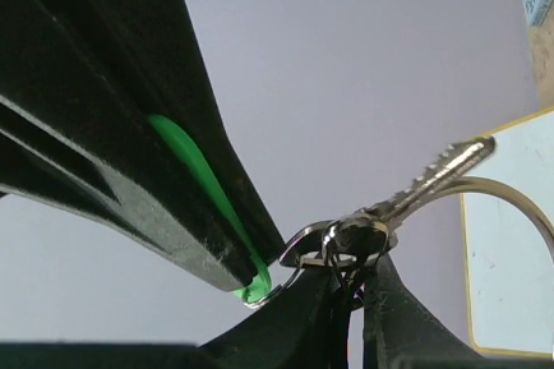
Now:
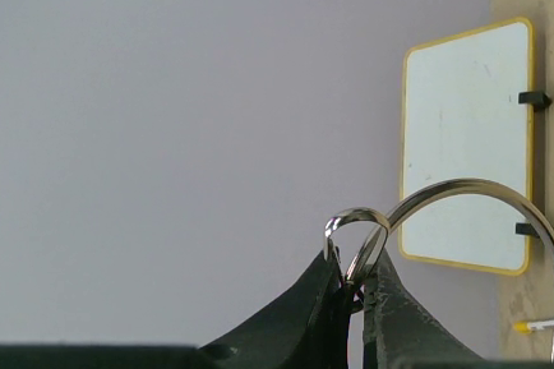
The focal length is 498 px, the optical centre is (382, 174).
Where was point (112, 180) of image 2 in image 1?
[193, 288]
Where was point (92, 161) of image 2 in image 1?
[175, 271]
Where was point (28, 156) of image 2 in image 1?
[121, 270]
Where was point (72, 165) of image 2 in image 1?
[157, 276]
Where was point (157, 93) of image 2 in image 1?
hidden
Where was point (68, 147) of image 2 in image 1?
[154, 259]
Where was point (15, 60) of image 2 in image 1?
hidden
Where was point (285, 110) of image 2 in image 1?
[348, 210]
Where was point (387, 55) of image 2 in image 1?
[441, 150]
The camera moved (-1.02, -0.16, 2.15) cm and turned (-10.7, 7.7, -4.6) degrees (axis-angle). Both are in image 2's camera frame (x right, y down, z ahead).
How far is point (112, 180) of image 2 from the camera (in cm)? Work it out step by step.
Match in image 1: (193, 288)
Lens distortion: small
With the camera's turn undone = (193, 288) rotated by (10.7, -7.7, 4.6) degrees = (112, 178)
Shift in y = 178 - 180 = -2 px, too small to triangulate
Depth ≈ 66.6 cm
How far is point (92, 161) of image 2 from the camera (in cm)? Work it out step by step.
Match in image 1: (175, 271)
Lens distortion: small
With the camera's turn undone = (175, 271) rotated by (10.7, -7.7, 4.6) degrees = (92, 160)
Shift in y = 160 - 161 = -1 px, too small to triangulate
Depth ≈ 66.5 cm
